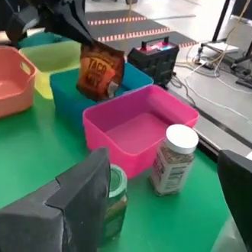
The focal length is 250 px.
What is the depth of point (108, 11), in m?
4.12
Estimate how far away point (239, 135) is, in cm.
200.4
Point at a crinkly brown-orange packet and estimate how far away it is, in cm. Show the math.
Location: (99, 72)
Edge pixels: (80, 68), (123, 73)
Span in pixels = sqrt((123 - 80)^2 + (73 - 68)^2) = 43 px
Physical span: about 7.7 cm
Depth = focal length * physical span / span in pixels = 250 * 7.7 / 43 = 44.8 cm
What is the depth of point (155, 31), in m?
3.72
